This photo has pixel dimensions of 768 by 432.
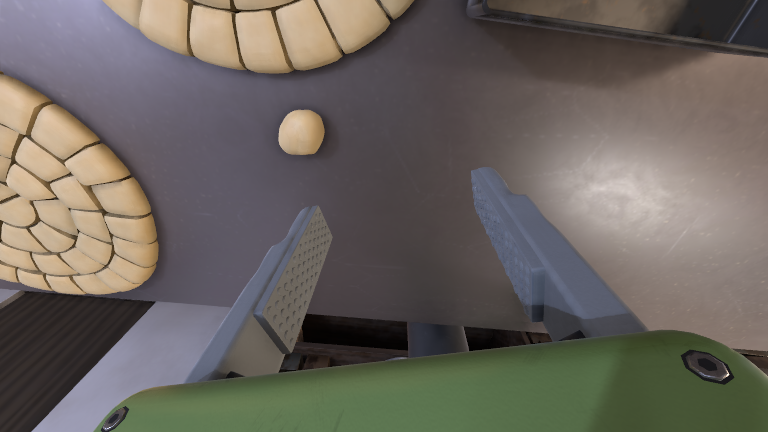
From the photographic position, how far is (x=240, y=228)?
355 mm

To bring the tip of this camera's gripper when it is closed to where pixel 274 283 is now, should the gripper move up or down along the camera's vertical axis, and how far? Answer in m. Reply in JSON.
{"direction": "down", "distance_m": 0.031}

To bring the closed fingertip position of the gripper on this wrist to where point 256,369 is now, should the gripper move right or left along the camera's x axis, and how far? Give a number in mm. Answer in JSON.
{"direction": "left", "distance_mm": 45}

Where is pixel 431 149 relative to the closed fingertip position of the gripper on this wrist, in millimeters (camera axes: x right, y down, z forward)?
(45, -64, 145)

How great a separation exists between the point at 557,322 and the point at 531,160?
26.6cm

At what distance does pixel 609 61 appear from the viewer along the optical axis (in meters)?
0.243

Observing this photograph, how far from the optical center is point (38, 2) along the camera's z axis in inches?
9.34

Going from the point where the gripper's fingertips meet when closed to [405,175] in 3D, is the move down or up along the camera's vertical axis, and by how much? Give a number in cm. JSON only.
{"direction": "up", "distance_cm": 3.9}

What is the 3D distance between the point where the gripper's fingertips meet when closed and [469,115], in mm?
176

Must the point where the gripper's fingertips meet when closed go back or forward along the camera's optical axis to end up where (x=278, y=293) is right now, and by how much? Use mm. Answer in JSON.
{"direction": "back", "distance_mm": 52}

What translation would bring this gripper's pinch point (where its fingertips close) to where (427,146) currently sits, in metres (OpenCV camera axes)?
(0.040, -0.067, 0.144)

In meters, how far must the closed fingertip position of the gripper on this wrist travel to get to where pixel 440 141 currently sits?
0.166

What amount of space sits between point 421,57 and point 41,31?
349 mm

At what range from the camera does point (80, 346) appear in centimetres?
116.0

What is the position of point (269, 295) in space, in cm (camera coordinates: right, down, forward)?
(-3.8, 2.6, 9.0)

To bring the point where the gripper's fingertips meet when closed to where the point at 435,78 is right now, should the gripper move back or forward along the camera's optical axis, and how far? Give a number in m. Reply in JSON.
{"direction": "forward", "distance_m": 0.110}

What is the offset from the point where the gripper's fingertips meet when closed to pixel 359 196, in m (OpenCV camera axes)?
(-0.036, -0.016, 0.178)

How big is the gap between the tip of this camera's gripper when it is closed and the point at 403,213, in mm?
189

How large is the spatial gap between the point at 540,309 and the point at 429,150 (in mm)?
235

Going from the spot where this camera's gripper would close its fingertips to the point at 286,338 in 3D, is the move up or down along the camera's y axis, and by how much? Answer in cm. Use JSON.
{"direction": "down", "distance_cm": 4.9}
